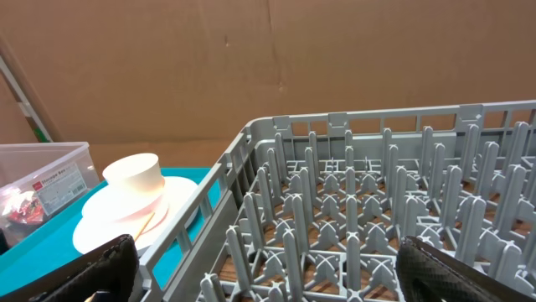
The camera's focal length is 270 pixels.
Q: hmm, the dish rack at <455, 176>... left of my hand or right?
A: Right.
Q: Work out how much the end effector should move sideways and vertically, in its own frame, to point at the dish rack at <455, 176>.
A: Right 19.3 cm / down 6.8 cm.
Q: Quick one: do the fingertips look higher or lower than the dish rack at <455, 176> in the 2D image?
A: Lower.
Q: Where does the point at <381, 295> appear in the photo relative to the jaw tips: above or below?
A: Below.
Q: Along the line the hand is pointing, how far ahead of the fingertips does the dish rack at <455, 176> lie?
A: 16.9 cm.
